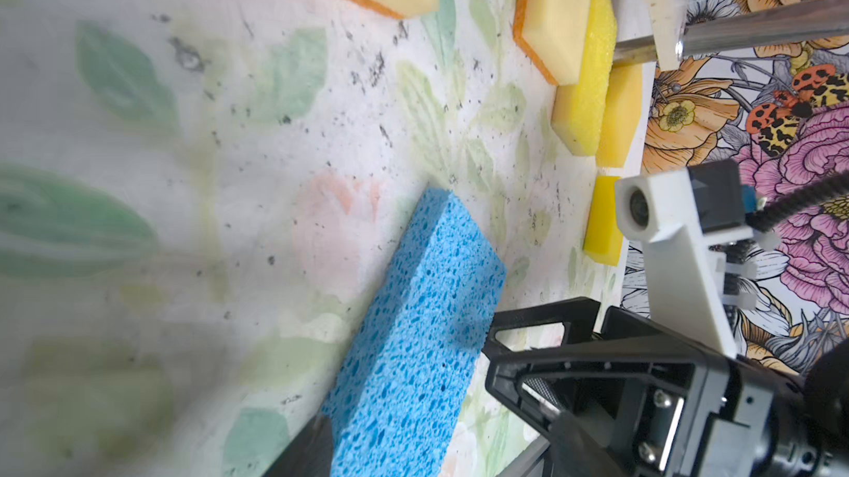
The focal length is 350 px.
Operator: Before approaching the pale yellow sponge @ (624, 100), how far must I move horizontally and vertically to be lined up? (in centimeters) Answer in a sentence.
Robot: Pointing the fingers straight at the pale yellow sponge @ (624, 100) calls for a shift of 19.3 cm right and 4.3 cm up.
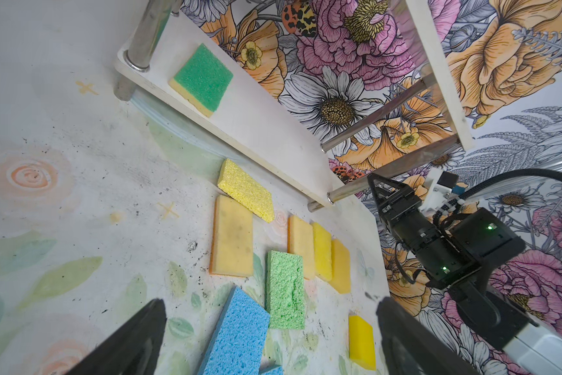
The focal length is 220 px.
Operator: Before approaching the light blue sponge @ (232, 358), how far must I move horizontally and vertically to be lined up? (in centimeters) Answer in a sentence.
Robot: Pointing the fingers straight at the light blue sponge @ (232, 358) calls for a shift of 4.9 cm left and 21.7 cm down.
